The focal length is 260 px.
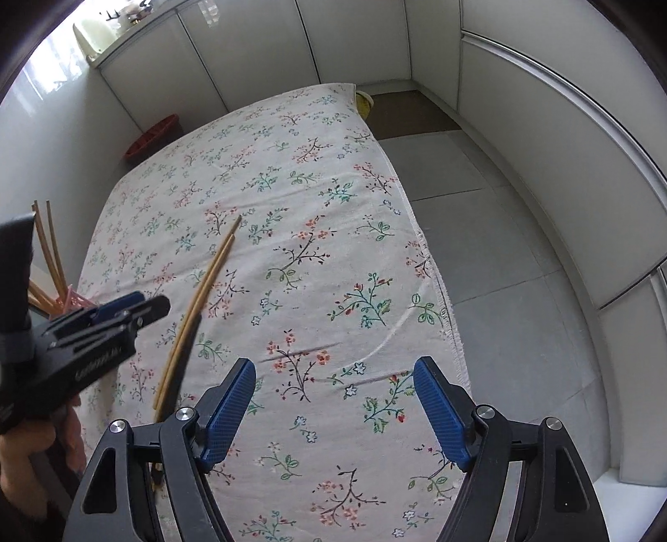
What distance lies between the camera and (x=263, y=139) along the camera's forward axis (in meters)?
0.362

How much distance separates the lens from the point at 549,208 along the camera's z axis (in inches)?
17.31

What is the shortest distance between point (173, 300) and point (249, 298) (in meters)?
0.108

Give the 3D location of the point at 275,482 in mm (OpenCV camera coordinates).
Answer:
(-46, 161, 145)

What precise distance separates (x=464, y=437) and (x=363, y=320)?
0.139m

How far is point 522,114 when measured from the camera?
1.314 ft

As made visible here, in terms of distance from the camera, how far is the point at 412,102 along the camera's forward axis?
3.000 feet

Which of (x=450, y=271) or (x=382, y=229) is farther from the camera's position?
(x=450, y=271)

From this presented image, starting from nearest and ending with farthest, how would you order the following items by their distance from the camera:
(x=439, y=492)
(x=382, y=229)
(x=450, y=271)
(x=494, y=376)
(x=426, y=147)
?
(x=439, y=492) < (x=382, y=229) < (x=494, y=376) < (x=450, y=271) < (x=426, y=147)

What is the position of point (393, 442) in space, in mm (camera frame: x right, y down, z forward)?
(42, 118, 147)

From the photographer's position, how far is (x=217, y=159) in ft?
1.204

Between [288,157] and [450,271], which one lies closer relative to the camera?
[288,157]

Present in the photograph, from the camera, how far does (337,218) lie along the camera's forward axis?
0.828ft

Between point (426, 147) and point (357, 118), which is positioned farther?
point (426, 147)

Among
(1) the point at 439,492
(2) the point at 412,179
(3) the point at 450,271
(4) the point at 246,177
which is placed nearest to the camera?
(1) the point at 439,492

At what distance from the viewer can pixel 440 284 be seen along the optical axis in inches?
8.14

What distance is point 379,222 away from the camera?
237 mm

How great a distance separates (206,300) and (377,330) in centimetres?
17.3

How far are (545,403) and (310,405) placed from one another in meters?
0.525

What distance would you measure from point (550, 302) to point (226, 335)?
646mm

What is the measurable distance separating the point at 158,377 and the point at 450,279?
553 mm

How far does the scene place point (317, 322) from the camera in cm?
20.5

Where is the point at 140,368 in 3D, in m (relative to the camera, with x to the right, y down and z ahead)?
(-0.224, 0.106, 0.220)
